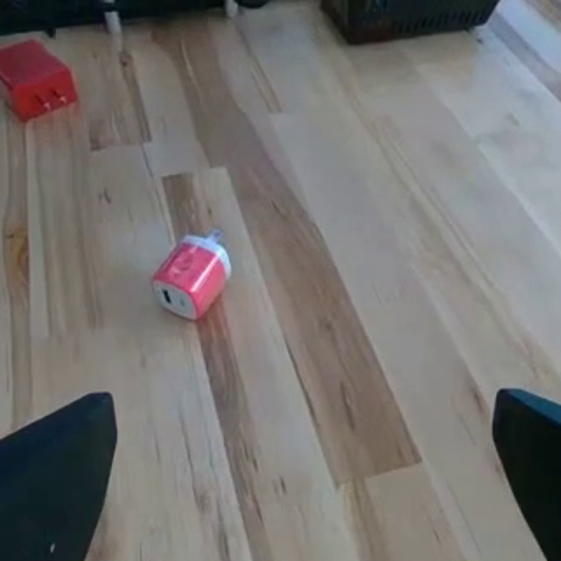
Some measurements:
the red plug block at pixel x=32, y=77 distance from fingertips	391 millimeters
